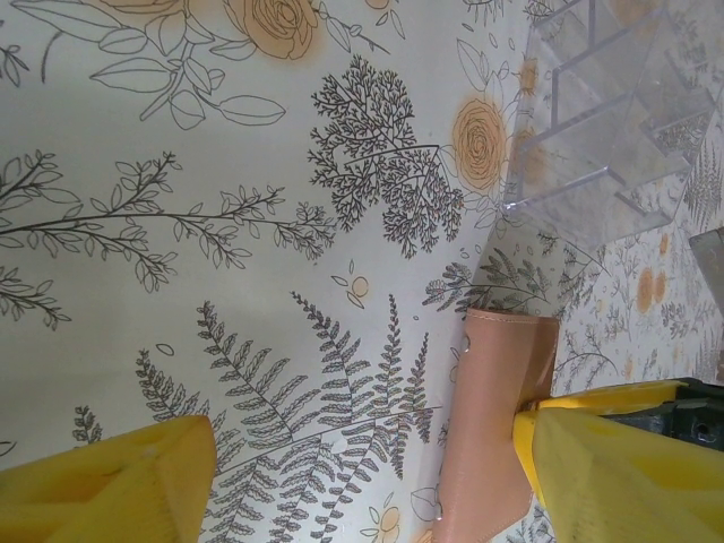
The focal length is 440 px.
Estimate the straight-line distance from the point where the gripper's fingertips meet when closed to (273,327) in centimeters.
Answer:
5.5

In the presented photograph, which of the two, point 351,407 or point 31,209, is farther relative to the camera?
point 351,407

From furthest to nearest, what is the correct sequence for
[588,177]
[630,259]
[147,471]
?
[630,259] > [588,177] > [147,471]

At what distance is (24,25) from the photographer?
0.09 metres

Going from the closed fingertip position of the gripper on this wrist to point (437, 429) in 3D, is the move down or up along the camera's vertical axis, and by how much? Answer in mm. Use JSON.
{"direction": "down", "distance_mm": 36}

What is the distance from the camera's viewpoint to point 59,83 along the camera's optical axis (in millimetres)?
96

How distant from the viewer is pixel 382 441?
0.17 meters

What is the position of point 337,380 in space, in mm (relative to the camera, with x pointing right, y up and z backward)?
(-10, -38, -156)

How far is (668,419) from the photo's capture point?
146 mm

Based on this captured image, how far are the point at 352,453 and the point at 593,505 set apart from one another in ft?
0.35

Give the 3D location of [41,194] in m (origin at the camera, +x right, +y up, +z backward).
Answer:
(-0.071, 0.017, -0.095)

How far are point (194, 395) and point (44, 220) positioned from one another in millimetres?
57

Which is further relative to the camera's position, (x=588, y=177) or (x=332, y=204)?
(x=588, y=177)

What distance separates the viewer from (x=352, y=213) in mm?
153

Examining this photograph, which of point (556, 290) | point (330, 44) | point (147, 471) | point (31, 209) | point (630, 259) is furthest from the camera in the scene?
point (630, 259)

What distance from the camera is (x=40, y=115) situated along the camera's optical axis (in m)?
0.09

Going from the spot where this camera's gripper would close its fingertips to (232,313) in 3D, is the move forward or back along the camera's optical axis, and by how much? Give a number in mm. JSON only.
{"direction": "forward", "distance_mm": 34}

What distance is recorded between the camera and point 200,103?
4.57 inches

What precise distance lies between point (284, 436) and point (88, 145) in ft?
0.33

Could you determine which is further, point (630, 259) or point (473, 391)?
point (630, 259)

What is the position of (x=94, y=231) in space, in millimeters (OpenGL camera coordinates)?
(-64, 10, -103)

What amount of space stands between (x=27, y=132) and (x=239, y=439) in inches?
3.76

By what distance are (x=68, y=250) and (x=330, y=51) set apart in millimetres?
97

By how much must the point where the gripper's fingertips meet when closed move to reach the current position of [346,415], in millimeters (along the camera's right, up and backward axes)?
(-9, -18, -66)

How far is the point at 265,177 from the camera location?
0.13m

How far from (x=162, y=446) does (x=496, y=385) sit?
0.14 metres

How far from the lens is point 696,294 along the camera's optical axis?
488mm
